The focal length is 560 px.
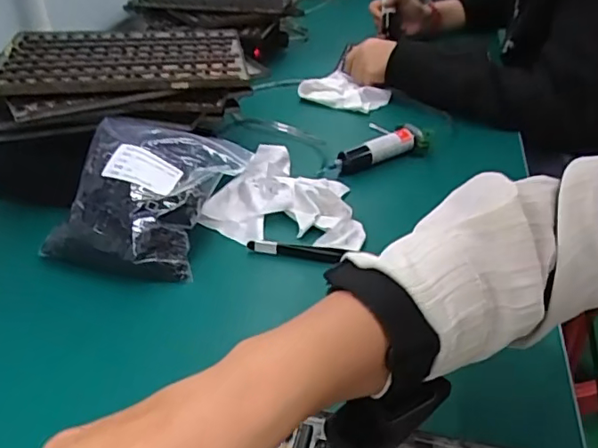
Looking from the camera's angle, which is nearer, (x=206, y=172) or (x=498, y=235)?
(x=498, y=235)

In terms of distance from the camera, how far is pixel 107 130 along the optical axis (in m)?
0.526

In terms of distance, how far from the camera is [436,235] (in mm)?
282

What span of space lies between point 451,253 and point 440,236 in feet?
0.044

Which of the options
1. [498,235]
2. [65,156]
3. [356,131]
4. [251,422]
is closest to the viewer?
[251,422]

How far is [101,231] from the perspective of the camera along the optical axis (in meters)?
0.458

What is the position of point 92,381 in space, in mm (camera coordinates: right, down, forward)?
(-166, 127, 460)

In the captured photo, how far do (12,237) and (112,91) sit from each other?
0.527 ft

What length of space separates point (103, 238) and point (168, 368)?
118 mm

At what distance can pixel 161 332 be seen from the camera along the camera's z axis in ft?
1.522

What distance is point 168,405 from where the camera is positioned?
233 mm

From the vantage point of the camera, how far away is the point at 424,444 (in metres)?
0.324

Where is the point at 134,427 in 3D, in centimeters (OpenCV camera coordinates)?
(-6.6, 8.2, 22.8)

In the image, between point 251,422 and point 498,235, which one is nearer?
point 251,422

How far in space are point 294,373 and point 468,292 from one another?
0.304ft

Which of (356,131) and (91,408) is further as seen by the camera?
(356,131)

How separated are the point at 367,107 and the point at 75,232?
1.376 feet

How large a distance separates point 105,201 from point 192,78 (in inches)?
6.55

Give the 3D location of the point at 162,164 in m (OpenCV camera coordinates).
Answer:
(-0.119, -0.053, 0.497)

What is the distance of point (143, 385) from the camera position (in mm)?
462

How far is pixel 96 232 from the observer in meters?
0.459

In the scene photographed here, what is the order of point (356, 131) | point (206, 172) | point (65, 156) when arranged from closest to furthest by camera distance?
point (206, 172) < point (65, 156) < point (356, 131)

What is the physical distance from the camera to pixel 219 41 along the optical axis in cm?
65.9
